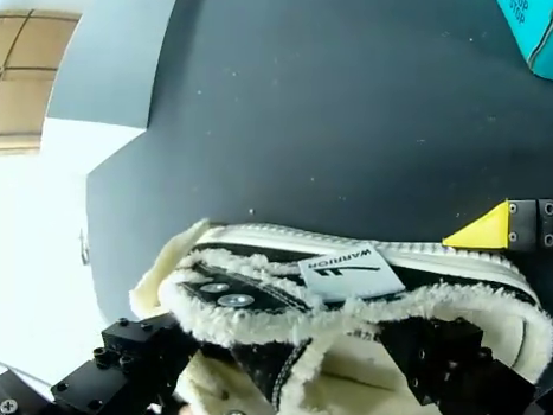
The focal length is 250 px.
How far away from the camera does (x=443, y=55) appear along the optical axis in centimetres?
10.3

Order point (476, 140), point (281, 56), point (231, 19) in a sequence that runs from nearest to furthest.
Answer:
point (476, 140) → point (281, 56) → point (231, 19)

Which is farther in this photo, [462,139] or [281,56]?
[281,56]

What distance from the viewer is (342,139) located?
0.468 feet

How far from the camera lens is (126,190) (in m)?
0.322

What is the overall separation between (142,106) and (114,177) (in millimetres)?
151

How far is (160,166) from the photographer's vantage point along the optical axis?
25.9cm

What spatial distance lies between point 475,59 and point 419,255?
12.0 cm

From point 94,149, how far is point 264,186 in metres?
0.322

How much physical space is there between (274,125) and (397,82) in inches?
3.47

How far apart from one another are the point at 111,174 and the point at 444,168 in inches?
17.86

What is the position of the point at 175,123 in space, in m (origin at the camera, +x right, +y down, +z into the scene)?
(-0.108, -0.090, 0.243)

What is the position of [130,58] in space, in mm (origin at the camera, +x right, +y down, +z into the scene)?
(-193, -197, 245)

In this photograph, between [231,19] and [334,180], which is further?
[231,19]

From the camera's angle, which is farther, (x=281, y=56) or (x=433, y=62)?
(x=281, y=56)

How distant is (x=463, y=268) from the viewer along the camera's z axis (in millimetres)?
86

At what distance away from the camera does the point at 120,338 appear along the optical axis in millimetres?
61

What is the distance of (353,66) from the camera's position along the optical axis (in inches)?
5.36

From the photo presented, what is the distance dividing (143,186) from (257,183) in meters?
0.186

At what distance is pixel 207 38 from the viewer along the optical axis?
219 millimetres

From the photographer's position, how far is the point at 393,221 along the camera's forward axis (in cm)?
12.6

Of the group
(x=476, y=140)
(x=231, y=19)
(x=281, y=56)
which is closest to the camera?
(x=476, y=140)

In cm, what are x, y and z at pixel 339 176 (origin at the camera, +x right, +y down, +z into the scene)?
(3.7, -1.9, 14.4)
